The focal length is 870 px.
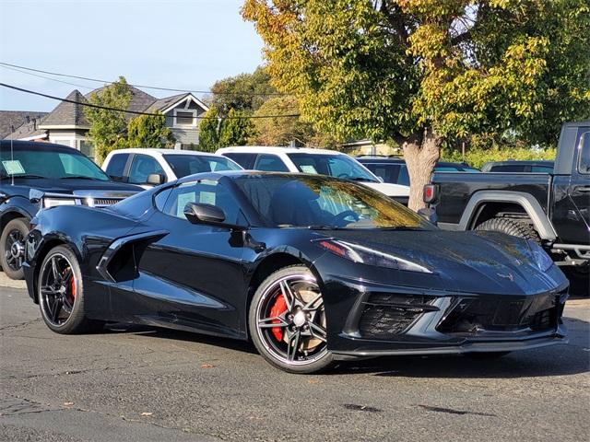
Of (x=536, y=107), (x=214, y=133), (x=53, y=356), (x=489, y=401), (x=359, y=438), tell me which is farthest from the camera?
(x=214, y=133)

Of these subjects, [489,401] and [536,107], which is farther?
[536,107]

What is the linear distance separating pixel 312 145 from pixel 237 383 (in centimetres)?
4668

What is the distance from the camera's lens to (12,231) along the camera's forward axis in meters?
10.9

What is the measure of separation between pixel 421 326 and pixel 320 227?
3.61 feet

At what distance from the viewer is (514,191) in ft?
32.7

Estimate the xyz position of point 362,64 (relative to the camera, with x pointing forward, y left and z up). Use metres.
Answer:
(15.80, -1.23, 2.84)

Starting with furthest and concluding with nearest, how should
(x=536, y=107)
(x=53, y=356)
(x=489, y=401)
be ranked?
(x=536, y=107) → (x=53, y=356) → (x=489, y=401)

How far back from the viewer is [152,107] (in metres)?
51.5

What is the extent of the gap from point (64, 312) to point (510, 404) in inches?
151

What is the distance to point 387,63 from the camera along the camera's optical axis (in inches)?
628

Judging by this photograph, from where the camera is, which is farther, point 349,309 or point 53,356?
point 53,356

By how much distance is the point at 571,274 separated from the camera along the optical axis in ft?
36.3

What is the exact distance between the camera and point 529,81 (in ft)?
47.4

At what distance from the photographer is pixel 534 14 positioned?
48.2 feet

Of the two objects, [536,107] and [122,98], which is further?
[122,98]

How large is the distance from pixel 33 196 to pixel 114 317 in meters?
4.33

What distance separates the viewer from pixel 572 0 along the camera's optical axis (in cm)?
1440

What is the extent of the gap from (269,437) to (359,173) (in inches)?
464

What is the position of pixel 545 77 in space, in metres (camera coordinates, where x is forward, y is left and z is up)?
(15.42, -4.44, 2.54)

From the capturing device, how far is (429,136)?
16688mm

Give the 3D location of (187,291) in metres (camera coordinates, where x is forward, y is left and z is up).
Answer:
(6.12, 0.76, -0.50)

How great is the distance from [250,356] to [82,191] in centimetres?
512
